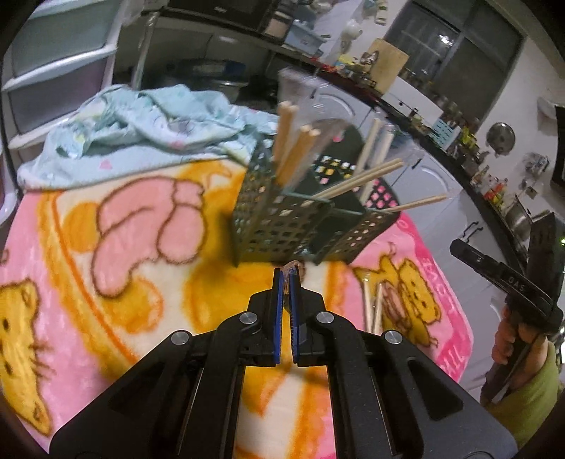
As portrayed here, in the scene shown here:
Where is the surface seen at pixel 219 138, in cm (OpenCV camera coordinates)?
(-10.5, -14.3, 33.4)

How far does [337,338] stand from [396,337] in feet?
0.074

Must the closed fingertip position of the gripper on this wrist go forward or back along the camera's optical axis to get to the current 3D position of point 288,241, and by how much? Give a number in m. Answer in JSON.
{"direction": "forward", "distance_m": 0.096}

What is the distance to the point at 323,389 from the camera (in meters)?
0.172

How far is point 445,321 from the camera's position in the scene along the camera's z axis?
1.042 ft

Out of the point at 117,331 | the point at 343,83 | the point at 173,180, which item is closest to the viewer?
the point at 117,331

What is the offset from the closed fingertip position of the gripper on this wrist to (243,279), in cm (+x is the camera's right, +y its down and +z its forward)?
(-4.1, 2.4, 9.3)

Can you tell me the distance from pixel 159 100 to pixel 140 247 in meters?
0.303

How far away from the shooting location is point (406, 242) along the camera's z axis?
1.358ft

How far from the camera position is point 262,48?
3.678ft

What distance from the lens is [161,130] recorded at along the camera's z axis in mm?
299

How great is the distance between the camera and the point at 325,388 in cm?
17.3

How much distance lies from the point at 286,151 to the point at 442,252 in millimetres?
1321

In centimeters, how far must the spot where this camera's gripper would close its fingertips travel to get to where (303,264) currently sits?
14.4

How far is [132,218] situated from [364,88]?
1.946 meters

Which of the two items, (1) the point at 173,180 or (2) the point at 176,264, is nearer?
(2) the point at 176,264

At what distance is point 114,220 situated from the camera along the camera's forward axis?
0.193 metres

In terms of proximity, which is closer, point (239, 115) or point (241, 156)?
point (241, 156)

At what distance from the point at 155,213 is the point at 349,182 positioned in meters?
0.213

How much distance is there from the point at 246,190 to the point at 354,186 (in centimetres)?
10.7

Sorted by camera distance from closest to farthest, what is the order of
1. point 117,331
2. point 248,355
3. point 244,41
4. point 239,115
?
point 248,355
point 117,331
point 239,115
point 244,41

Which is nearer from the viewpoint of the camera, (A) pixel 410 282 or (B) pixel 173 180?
(B) pixel 173 180

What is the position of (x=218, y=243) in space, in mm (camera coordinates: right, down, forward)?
(-72, 22, 239)

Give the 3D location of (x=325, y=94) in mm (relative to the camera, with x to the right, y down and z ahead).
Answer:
(287, -871, 1250)

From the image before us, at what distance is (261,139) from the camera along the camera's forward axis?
0.617 feet

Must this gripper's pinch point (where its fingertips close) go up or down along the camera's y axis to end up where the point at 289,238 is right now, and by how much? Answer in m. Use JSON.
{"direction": "up", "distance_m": 0.020}

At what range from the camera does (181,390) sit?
0.152 ft
